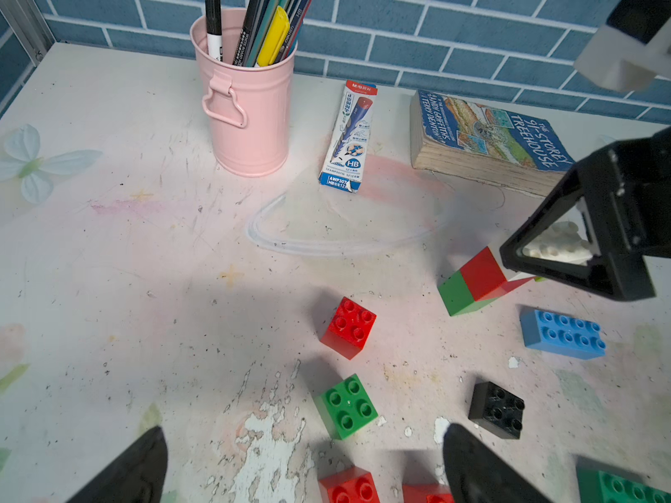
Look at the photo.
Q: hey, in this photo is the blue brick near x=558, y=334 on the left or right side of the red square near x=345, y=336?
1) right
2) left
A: 1) right
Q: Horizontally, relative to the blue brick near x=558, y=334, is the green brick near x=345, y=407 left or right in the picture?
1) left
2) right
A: 1) left
